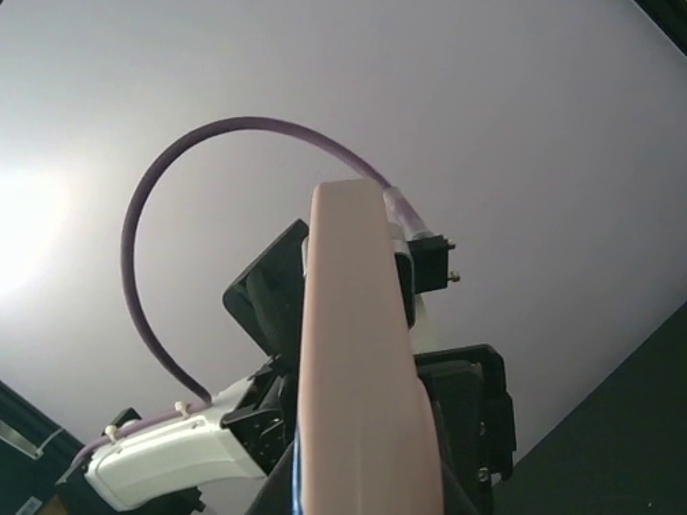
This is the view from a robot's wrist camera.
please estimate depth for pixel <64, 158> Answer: Approximately 72.1 centimeters.
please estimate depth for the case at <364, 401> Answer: Approximately 6.9 centimeters.
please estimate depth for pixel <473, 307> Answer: Approximately 76.7 centimeters.
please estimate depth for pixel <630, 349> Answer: Approximately 77.5 centimeters.
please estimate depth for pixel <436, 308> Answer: Approximately 76.7 centimeters.
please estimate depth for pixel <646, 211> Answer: Approximately 74.4 centimeters.
